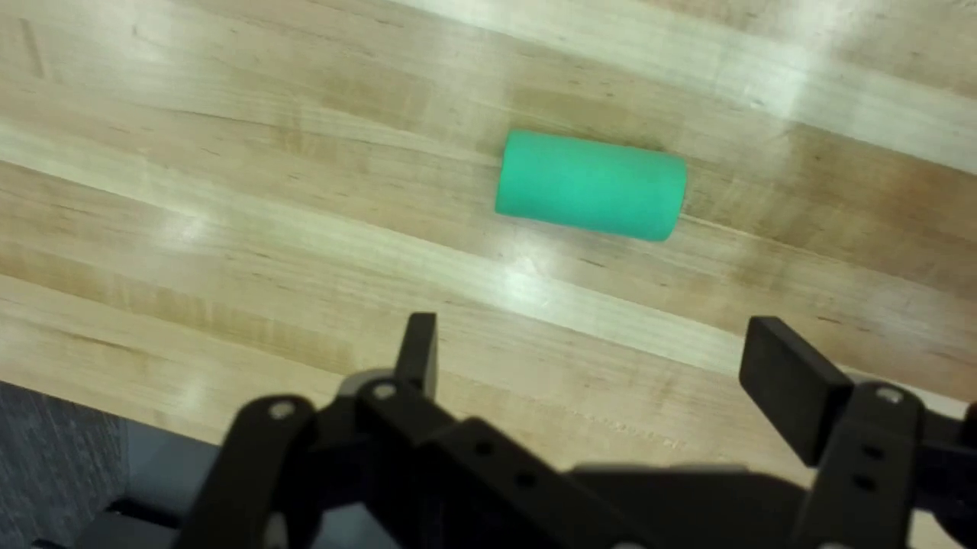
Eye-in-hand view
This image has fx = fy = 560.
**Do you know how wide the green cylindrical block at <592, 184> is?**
About 3.6 cm

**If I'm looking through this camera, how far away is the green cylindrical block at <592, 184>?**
About 22.5 cm

